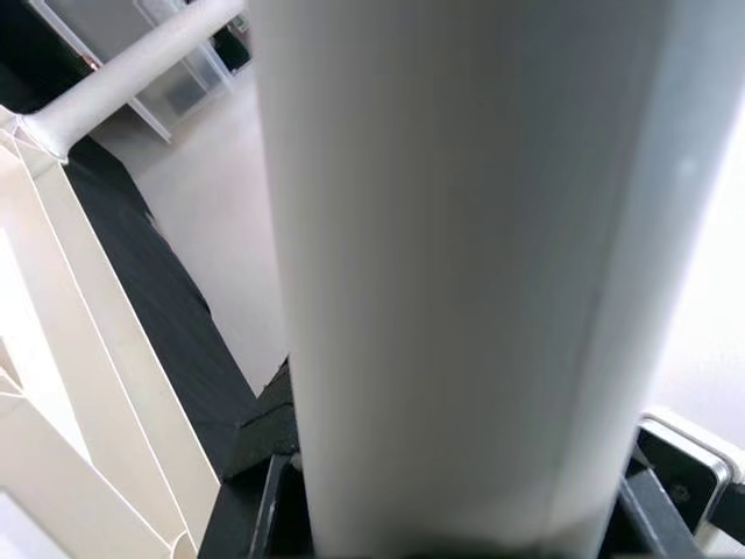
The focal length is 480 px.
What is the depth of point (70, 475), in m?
0.222
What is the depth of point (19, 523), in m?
0.199
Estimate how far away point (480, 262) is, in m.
0.042
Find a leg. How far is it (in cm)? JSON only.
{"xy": [466, 268], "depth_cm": 4.3}
